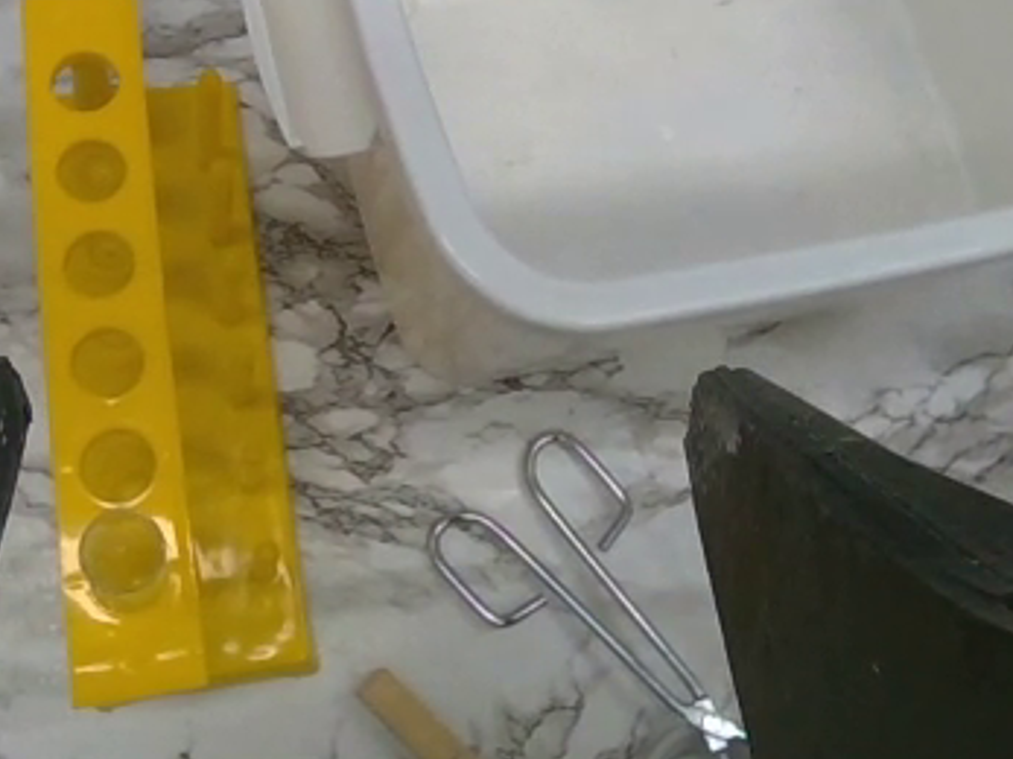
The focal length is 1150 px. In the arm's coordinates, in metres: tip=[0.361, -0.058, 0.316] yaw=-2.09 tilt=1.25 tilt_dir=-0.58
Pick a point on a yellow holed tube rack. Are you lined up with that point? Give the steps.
Yellow holed tube rack: pixel (176, 515)
Spot straight below the gripper: (255, 590)
Error right in the picture: about -0.027 m
Error up in the picture: about 0.016 m
Picture right, in the arm's axes = (cos(yaw), sin(yaw)) = (cos(-2.09), sin(-2.09)) = (-0.496, -0.868)
Picture up, in the arm's axes = (-sin(yaw), cos(yaw)) = (0.868, -0.496)
Move = error right * picture right + error up * picture up = -0.027 * (-0.496, -0.868) + 0.016 * (0.868, -0.496) = (0.027, 0.015) m
Target = tip + move = (0.361, -0.058) + (0.027, 0.015) = (0.388, -0.043) m
Distance to move = sqrt(0.027^2 + 0.015^2) = 0.031 m
Lined up (within 0.02 m)? 0.031 >= 0.02, so no
